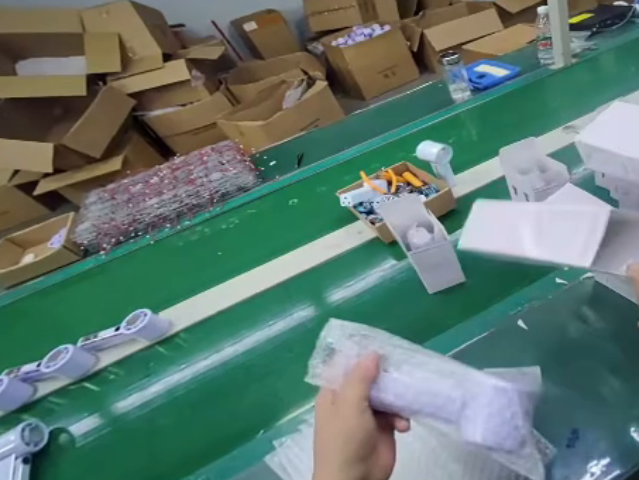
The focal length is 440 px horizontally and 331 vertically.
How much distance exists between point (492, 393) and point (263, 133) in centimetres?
214.7

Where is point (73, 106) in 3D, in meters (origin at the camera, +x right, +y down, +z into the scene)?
(-1.497, -1.104, 2.911)

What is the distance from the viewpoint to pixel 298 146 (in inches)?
53.99

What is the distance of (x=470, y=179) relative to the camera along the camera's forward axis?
94.1 cm

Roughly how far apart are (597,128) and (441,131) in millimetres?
954

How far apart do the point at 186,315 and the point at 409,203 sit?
574 mm

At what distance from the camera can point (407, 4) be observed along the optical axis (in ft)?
11.85

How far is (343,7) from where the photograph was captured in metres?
3.19

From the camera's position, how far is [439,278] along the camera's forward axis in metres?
0.76

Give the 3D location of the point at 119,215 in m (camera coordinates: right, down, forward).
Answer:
(-0.497, -0.094, 1.257)

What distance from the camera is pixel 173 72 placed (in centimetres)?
270.9

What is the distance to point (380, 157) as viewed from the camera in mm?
1237

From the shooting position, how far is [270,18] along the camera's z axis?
367.8cm

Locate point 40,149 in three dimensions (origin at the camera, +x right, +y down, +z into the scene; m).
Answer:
(-1.574, -0.714, 2.815)

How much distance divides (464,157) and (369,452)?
130.4 centimetres

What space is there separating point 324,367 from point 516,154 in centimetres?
53.2

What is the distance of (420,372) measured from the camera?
16.06 inches
